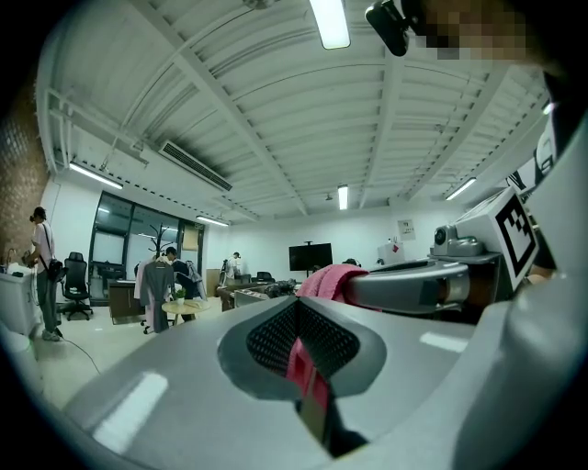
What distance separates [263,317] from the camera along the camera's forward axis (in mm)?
73

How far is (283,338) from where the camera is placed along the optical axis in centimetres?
8.3

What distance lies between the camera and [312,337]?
0.279 feet

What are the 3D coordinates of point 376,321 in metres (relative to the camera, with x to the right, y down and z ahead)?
(0.044, 0.052, 0.061)

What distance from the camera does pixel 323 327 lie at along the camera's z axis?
7.5 cm

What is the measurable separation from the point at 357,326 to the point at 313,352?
0.161 ft

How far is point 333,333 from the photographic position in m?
0.07

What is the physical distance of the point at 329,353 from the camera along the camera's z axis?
0.218 ft

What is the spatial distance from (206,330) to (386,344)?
3.28 inches

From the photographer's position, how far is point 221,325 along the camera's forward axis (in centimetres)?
5.9

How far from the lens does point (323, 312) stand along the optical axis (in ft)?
0.26

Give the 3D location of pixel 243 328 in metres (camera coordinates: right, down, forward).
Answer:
(-0.027, 0.052, 0.060)

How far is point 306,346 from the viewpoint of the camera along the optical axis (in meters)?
0.09

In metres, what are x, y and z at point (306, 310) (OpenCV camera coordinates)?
(0.008, 0.063, 0.094)
